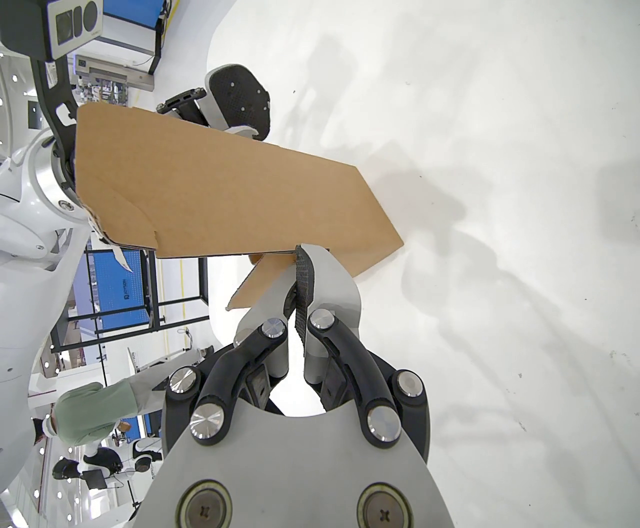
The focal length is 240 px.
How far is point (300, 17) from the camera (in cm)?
23.6
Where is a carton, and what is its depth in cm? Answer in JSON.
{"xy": [226, 194], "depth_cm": 11.5}
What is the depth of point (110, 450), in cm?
196.5
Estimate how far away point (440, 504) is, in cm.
4.5
